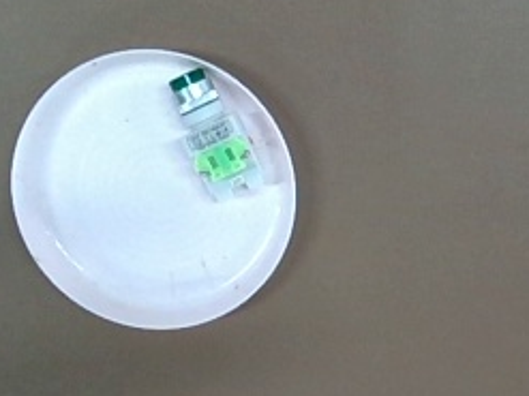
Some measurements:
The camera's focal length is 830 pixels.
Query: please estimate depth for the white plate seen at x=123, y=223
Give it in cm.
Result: Approximately 56.1 cm.
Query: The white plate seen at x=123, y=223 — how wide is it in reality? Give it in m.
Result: Best guess: 0.185 m.
